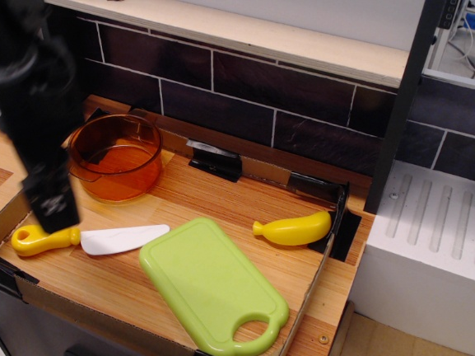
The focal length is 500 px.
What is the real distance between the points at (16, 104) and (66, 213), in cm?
7.8
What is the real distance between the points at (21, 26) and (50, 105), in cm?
4.8
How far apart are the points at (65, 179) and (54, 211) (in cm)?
3.5
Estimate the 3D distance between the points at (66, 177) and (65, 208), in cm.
3.4
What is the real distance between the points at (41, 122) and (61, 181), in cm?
3.7
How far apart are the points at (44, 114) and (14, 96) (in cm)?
2.0
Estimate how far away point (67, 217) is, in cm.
32.8
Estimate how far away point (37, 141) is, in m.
0.294
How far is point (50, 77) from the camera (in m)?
0.278
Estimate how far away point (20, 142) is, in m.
0.294
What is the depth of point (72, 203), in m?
0.322
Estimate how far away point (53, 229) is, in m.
0.326
